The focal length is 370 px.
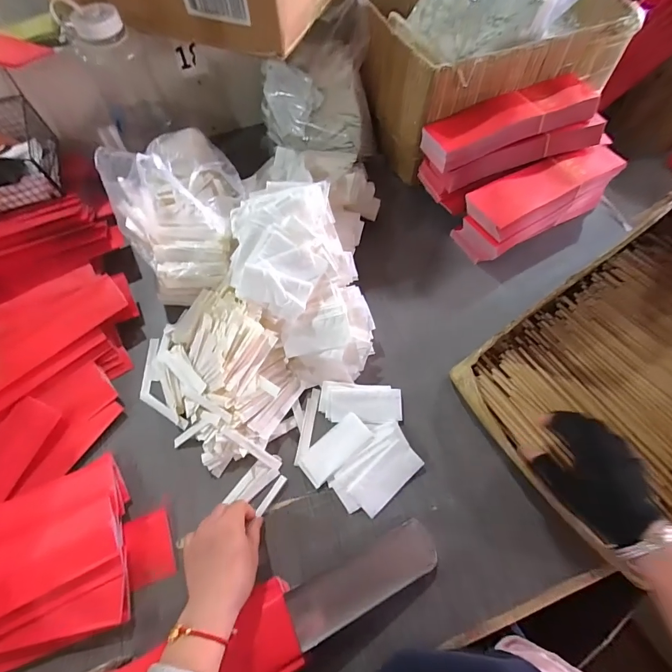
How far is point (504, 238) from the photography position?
1.937ft

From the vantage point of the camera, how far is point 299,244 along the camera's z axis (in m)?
0.517

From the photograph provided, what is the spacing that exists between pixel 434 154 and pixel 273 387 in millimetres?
448

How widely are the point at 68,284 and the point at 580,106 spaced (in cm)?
86.5

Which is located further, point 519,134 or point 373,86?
point 373,86

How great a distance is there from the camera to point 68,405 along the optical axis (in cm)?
52.4

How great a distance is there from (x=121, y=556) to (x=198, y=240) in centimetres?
41.8

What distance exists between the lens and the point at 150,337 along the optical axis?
592mm

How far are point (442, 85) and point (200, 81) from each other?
462 millimetres

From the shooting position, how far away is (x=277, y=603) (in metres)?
0.394

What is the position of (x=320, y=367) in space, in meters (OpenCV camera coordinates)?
(-0.023, 0.045, 0.538)

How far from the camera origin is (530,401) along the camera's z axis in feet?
1.594

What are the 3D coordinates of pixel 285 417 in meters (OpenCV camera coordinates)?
(-0.070, 0.113, 0.518)

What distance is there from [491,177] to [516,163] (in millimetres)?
49

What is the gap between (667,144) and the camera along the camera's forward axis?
1.782 metres

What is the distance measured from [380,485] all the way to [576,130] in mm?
650

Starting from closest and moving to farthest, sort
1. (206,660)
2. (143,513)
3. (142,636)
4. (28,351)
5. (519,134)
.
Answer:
(206,660) → (142,636) → (143,513) → (28,351) → (519,134)

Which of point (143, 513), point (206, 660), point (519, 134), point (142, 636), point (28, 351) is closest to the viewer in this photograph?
point (206, 660)

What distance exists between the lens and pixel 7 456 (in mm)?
498

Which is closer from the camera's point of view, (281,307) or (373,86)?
(281,307)

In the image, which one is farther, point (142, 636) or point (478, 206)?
point (478, 206)

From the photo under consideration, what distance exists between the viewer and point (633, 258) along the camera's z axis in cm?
51.6

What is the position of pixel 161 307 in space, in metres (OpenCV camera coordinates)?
(-0.290, -0.047, 0.620)
